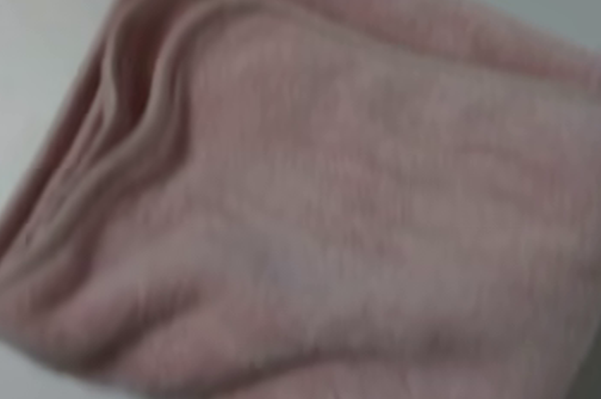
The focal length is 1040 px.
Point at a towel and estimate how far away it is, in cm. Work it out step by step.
Position in the image: (326, 224)
Edges: (75, 85), (592, 337)
Apparent span = √((592 − 75)² + (337 − 85)²) = 575 px
True span ≈ 18.7 cm
Distance from the camera = focal length × true span ÷ apparent span = 1040 × 18.7 ÷ 575 = 33.8 cm
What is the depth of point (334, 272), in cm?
32.0
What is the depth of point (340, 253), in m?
0.326
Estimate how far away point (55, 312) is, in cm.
29.3
